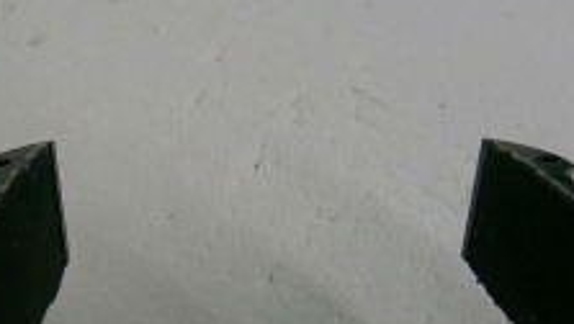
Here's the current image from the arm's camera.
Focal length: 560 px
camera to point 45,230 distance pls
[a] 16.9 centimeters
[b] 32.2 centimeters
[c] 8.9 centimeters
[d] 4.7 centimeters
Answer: [c]
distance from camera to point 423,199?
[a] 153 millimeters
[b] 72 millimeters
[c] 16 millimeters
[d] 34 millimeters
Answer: [a]
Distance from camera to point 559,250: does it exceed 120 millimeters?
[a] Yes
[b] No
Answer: [b]
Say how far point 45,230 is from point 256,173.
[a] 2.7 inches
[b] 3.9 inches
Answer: [a]
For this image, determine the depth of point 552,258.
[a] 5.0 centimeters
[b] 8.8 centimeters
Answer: [b]
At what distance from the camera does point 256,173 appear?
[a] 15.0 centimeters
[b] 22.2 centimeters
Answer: [a]
